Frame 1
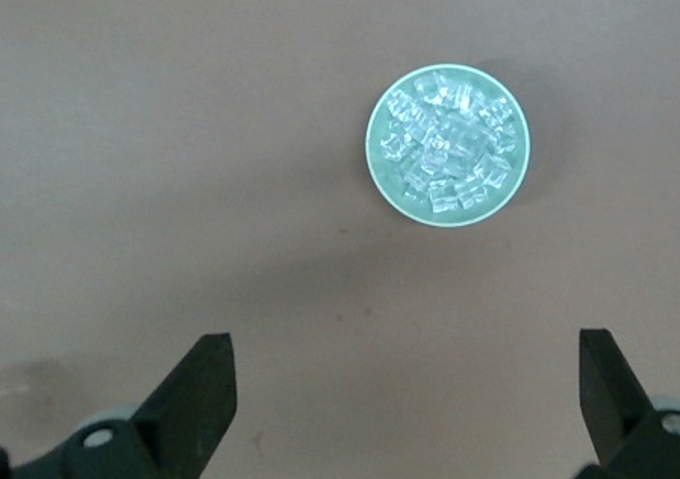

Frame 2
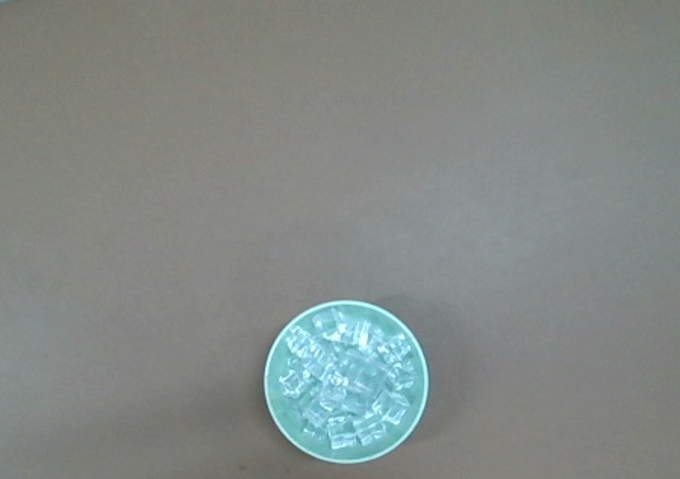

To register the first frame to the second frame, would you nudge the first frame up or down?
down
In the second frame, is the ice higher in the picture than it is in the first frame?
no
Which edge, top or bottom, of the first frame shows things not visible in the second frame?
bottom
